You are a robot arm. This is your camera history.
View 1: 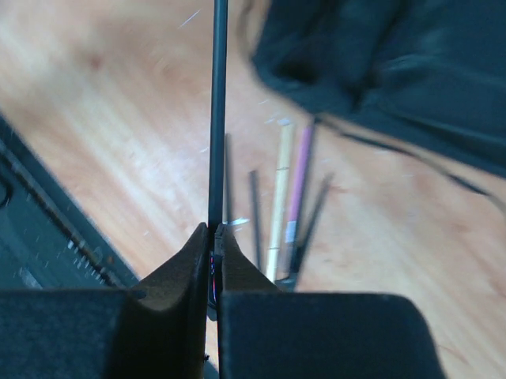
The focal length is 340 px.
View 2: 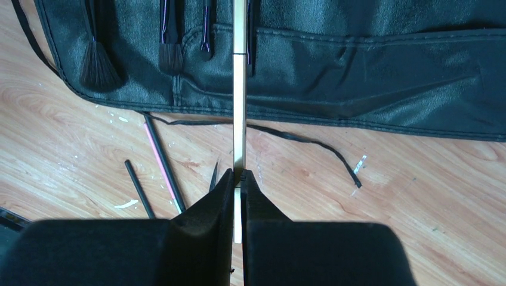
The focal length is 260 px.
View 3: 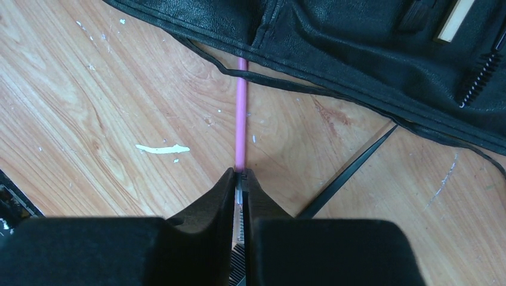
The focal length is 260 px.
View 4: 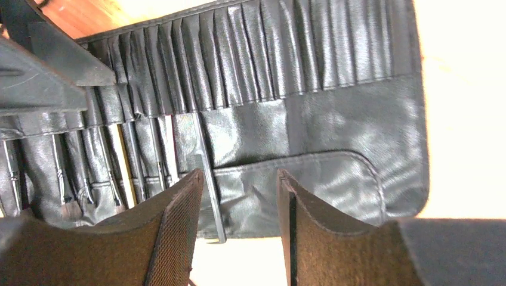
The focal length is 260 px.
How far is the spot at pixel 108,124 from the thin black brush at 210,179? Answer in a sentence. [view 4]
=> The distance from the spot at pixel 108,124 to the thin black brush at 210,179 is 0.120m.
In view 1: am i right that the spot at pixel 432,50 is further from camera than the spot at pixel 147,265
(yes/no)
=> No
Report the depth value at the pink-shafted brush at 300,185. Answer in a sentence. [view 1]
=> Relative to the camera, the pink-shafted brush at 300,185 sits at a depth of 0.314m.
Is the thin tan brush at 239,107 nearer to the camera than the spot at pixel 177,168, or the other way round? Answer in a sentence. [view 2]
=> In the depth comparison of the spot at pixel 177,168 and the thin tan brush at 239,107, the closer one is the thin tan brush at 239,107.
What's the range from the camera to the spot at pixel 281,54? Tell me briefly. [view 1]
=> The spot at pixel 281,54 is at a depth of 0.297m.
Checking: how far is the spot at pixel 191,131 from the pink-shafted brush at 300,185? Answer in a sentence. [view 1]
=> The segment joining the spot at pixel 191,131 and the pink-shafted brush at 300,185 has a length of 0.115m.
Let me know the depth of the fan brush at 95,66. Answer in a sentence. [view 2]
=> The fan brush at 95,66 has a depth from the camera of 0.189m.
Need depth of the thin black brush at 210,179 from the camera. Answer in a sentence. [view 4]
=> The range from the camera to the thin black brush at 210,179 is 0.253m.
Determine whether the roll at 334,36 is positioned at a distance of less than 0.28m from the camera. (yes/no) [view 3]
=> Yes
